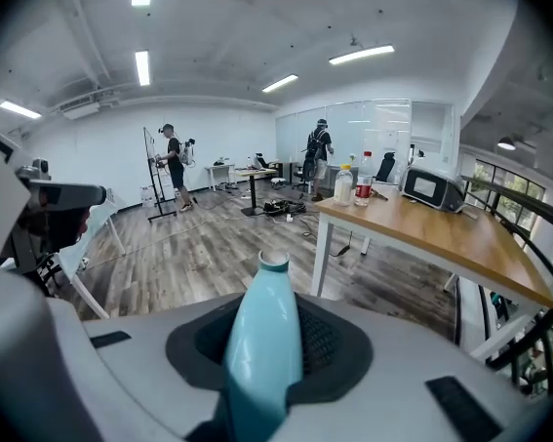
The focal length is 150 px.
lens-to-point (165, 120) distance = 3.13 m
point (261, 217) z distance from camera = 2.45 m
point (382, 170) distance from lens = 2.69 m
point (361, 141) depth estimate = 3.14 m
